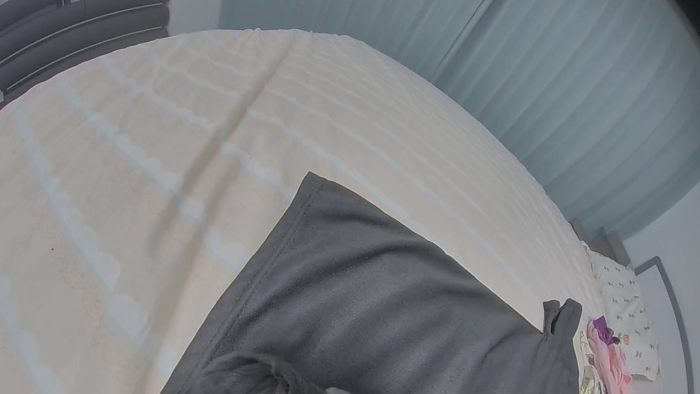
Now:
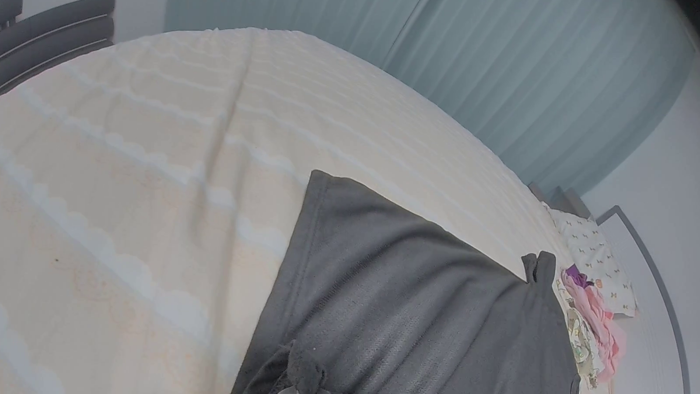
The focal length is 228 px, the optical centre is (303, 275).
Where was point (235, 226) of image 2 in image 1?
[202, 238]
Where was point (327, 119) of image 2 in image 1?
[341, 130]
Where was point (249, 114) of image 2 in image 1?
[256, 122]
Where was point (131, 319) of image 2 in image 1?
[96, 309]
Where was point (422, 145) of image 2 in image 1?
[450, 166]
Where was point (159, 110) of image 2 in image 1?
[171, 113]
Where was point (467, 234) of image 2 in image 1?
[478, 271]
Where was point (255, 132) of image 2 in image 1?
[254, 142]
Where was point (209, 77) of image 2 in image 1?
[231, 80]
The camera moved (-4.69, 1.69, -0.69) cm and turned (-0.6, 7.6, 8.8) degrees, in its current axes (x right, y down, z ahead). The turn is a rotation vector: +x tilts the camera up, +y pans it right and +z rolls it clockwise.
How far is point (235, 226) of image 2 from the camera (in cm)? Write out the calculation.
In image 1: (202, 238)
Lens distortion: small
Without the rotation = (202, 238) rotated by (0.6, -7.6, -8.8) degrees = (158, 252)
Shift in x = 158 − 235 = -77 px
Pixels from centre = 158 − 303 = -145 px
Depth = (focal length × move right − pixels from centre × move ahead) ÷ shift = (228 × (-4.69) − (-145) × (-0.69)) ÷ (-77) = (-1069.32 − 100.05) ÷ (-77) = -1169.37 ÷ (-77) = 15.2 cm
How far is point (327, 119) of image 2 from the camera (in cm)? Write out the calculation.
In image 1: (341, 130)
Lens distortion: too large to triangulate
Depth by eye ≈ 26.9 cm
